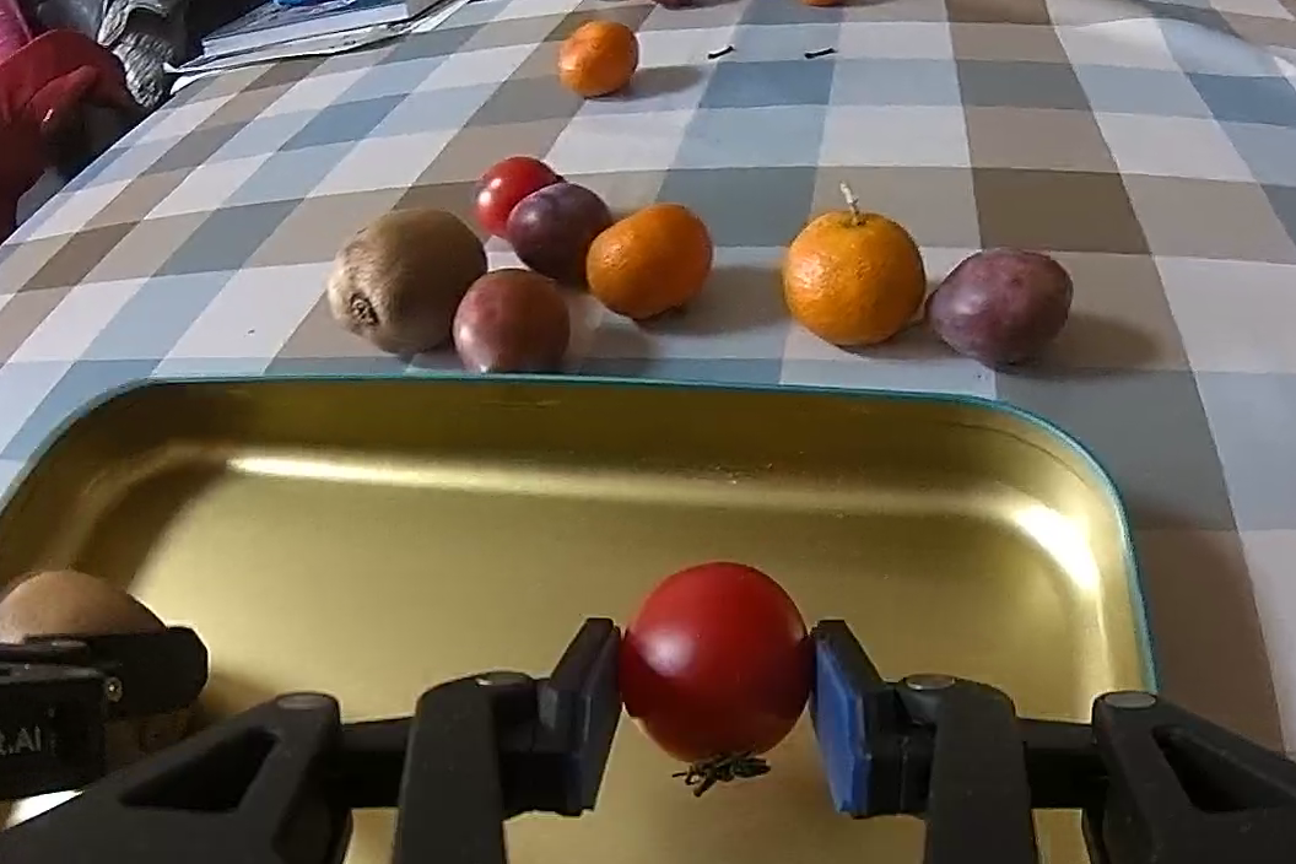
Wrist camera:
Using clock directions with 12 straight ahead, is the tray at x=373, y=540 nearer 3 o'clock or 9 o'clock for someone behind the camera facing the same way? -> 9 o'clock.
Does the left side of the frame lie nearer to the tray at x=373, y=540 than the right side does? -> Yes.
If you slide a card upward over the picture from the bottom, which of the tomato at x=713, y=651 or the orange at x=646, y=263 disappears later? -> The orange.
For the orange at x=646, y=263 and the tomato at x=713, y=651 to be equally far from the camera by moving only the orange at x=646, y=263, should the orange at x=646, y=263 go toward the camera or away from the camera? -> Toward the camera.
